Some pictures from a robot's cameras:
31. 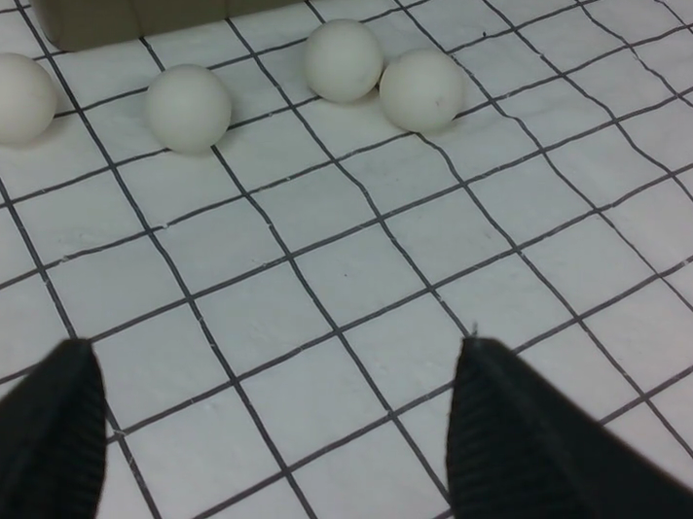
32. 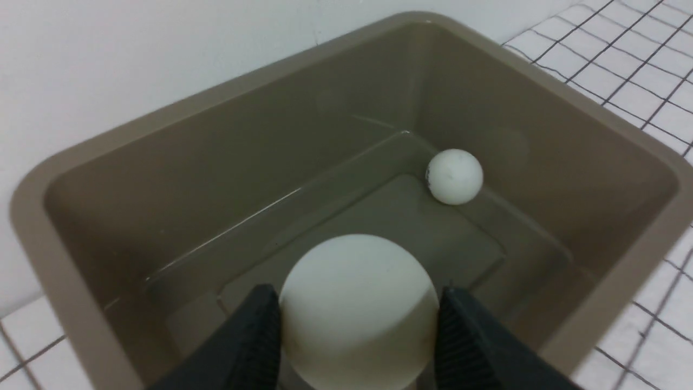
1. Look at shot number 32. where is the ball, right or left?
right
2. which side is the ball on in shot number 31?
left
